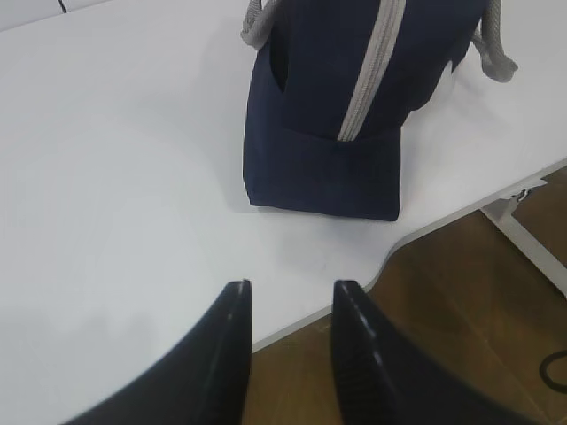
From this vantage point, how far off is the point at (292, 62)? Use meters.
0.290 meters from the camera.
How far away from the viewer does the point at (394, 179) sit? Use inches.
Roughly 14.5 inches.
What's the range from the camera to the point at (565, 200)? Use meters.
Roughly 1.170 meters.
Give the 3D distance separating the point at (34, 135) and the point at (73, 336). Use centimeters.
26.7 centimeters
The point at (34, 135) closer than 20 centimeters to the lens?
No
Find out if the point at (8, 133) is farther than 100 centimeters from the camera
No
